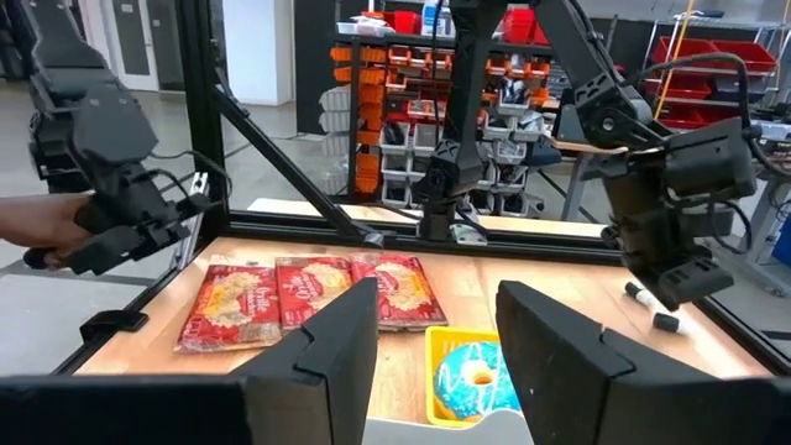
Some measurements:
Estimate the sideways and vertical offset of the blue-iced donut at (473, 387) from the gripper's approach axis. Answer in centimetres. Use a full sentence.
The sideways and vertical offset from the gripper's axis to the blue-iced donut at (473, 387) is 4.9 cm to the right and 17.4 cm down.
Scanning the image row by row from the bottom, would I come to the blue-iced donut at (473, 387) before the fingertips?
Yes.
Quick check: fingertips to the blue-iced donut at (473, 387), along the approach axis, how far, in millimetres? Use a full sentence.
The blue-iced donut at (473, 387) lies ahead of the gripper tips, along the gripper axis, by 152 mm.
